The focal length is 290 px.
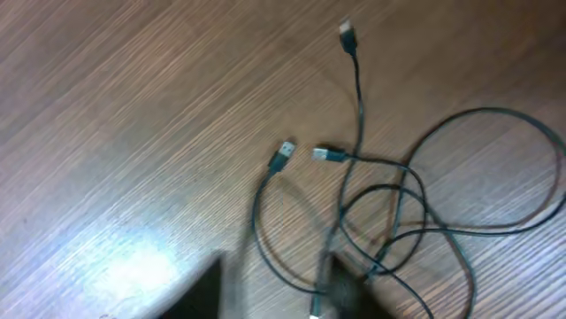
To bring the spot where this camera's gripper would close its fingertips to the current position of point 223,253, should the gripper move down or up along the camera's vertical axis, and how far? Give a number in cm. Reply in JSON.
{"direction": "down", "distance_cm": 6.1}

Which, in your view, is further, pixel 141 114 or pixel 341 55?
pixel 141 114

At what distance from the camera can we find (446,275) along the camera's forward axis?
0.872 ft

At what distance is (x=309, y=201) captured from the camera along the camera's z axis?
277 millimetres

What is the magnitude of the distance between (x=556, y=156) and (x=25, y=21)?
0.536m

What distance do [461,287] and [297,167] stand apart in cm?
18.9

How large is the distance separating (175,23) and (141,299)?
0.942ft

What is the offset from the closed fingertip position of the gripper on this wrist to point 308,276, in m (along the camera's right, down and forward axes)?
(0.028, 0.081, 0.186)

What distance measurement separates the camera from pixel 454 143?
0.852ft

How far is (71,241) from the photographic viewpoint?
12.13 inches

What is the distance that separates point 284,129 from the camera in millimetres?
277

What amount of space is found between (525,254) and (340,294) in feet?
0.913

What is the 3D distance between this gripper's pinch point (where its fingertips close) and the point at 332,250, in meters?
0.196

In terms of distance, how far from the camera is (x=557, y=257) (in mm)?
255

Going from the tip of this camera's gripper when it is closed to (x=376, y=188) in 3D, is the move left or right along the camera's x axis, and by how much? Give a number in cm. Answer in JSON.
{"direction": "right", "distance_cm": 9.1}

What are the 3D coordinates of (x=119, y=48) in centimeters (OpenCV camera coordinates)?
(-16.4, -11.3, 29.2)

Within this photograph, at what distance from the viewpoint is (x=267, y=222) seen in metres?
0.283

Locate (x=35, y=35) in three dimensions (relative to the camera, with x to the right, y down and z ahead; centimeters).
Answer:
(-25.9, -13.0, 30.2)

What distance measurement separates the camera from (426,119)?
26.1 centimetres

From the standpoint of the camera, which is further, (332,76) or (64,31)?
(64,31)

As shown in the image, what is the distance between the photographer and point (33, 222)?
12.28 inches

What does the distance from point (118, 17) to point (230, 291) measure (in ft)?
0.990

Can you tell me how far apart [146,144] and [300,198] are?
16.6 centimetres

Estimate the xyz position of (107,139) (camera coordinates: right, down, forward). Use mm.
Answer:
(-181, -20, 298)

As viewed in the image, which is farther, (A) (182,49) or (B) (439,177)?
(A) (182,49)
